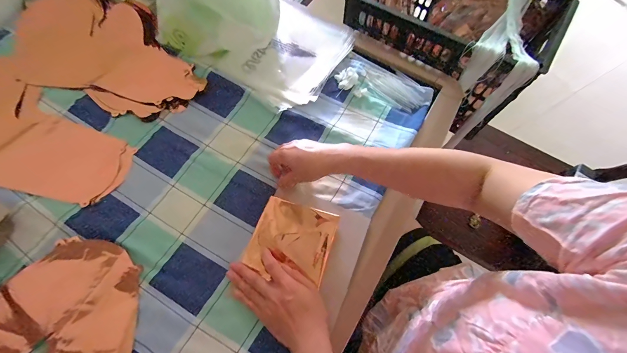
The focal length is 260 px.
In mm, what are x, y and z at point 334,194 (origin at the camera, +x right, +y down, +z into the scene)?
(36, 31, 453)

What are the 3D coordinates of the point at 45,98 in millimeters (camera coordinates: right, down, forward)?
(-527, -154, 521)

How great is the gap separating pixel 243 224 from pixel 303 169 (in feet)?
0.466

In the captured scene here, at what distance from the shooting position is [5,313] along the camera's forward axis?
38.1cm

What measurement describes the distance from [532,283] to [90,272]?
22.22 inches

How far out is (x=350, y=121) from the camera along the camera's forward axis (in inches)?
20.05

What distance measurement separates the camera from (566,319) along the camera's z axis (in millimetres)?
217

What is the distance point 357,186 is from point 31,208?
53.1 cm

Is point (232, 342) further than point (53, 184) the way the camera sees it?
No

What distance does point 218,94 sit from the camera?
1.713 feet

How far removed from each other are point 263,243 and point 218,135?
22.0 cm

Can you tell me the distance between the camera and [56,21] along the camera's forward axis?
600mm

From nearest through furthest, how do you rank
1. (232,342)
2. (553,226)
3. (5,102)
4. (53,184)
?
(553,226) → (232,342) → (53,184) → (5,102)

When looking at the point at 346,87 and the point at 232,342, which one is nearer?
the point at 232,342

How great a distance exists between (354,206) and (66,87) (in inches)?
24.03

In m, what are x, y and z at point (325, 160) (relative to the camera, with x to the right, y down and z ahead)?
(0.016, -0.023, 0.371)

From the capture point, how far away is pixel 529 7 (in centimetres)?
62.1

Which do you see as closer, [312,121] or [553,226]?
[553,226]

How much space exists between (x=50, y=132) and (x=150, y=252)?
317 mm

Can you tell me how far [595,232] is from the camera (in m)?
0.209

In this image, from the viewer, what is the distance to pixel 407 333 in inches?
15.87

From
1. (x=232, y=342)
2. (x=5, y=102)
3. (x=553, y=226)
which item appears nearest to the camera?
(x=553, y=226)

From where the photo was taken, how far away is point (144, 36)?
0.562 meters
